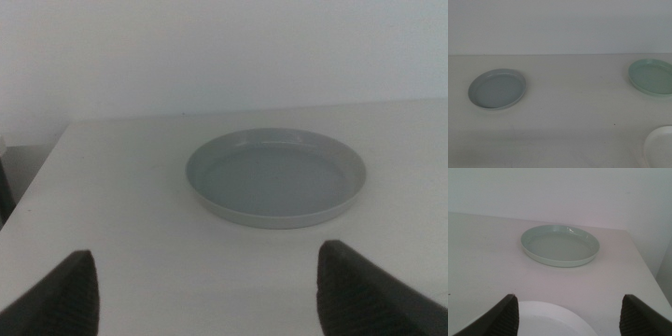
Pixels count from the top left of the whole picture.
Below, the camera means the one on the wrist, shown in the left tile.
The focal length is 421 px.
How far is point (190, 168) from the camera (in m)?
0.459
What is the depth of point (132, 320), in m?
0.305
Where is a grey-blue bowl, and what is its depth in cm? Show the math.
Location: (276, 175)
Endpoints: (187, 178), (365, 178)
Size in the image = 365 − 187 = 178 px
Real size ≈ 18.1 cm
Distance = focal length × real size / size in the image = 421 × 18.1 / 178 = 42.8 cm
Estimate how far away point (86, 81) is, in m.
0.616
